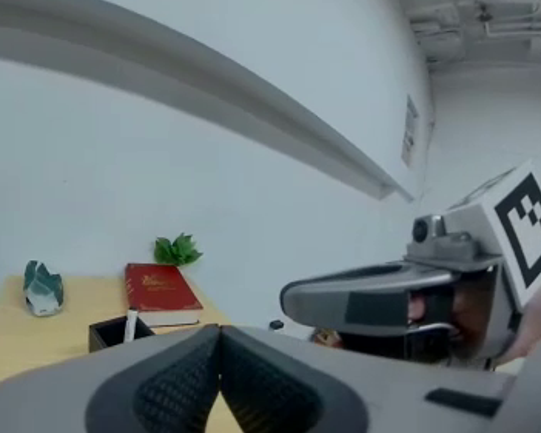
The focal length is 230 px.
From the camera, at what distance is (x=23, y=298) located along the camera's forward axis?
359 mm

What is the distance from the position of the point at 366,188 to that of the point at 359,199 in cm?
11.6

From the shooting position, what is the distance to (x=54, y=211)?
479 mm

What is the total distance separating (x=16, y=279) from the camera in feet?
1.312

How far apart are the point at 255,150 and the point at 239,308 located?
760 mm

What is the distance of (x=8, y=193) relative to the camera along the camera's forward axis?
1.231 feet

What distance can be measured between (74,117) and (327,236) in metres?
1.442

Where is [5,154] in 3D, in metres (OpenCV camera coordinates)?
(-0.674, -0.164, 0.351)

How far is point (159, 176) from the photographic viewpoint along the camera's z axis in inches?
27.10

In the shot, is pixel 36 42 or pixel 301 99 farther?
pixel 301 99

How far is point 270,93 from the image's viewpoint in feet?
2.610

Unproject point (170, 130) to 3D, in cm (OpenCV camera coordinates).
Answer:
(-31.6, -28.4, 67.5)

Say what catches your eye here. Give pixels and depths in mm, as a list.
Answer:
- holder (113, 333): 314 mm

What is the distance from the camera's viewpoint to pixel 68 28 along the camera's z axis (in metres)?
0.375

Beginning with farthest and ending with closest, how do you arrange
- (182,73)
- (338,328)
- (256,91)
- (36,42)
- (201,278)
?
(201,278) > (256,91) > (182,73) > (36,42) > (338,328)

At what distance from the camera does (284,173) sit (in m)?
1.097

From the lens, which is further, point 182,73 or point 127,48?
point 182,73

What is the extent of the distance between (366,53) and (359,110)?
1.234ft
